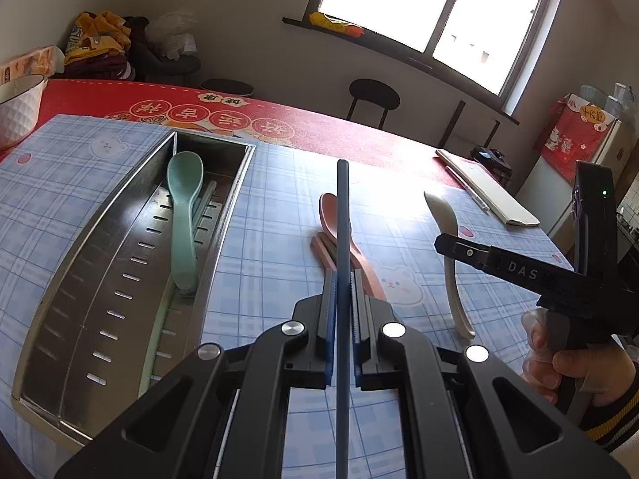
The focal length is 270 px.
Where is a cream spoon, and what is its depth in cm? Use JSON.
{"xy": [443, 217], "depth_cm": 21.2}
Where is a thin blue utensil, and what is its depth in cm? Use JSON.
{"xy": [342, 222], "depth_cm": 12.2}
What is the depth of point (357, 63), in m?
1.15
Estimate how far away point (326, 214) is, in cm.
25.3
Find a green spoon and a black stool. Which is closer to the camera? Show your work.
Green spoon: pixel (185, 200), depth ≈ 19.2 cm
Black stool: pixel (373, 94), depth ≈ 117.8 cm
Depths: 19.2 < 117.8
Closer: green spoon
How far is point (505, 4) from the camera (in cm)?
114.1
